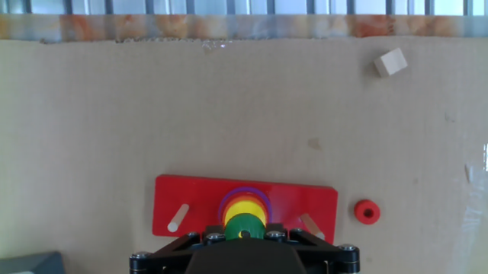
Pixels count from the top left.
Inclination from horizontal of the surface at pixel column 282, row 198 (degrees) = 4
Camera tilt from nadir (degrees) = 2
